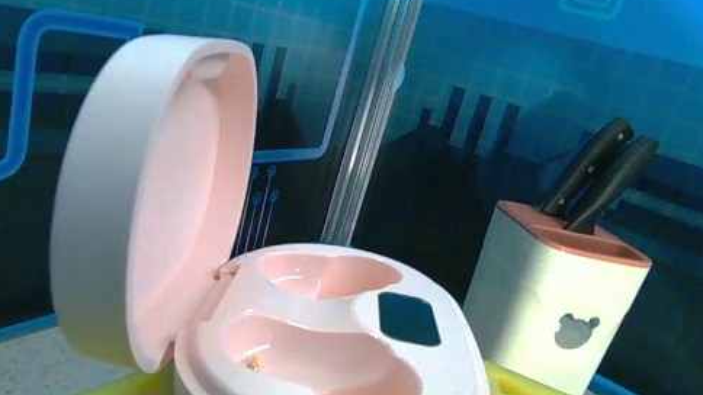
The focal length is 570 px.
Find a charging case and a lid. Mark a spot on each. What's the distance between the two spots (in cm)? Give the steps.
Charging case: pixel (388, 372), depth ≈ 7.1 cm
Lid: pixel (192, 161), depth ≈ 8.6 cm
Offset in the image plane ≈ 3.9 cm
Depth offset = 8.6 − 7.1 = 1.5 cm
Total distance = √(offset in the image plane² + depth offset²) = √(3.9² + 1.5²) = 4.2 cm
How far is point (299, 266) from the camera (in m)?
0.098
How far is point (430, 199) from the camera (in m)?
0.882
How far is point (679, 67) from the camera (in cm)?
67.5
